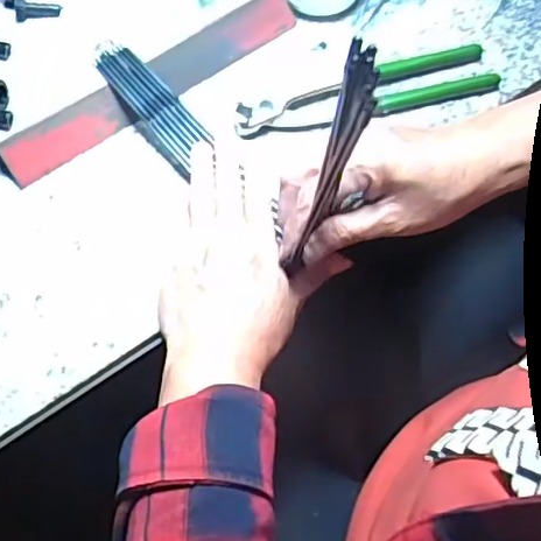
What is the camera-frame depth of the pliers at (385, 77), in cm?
51.6
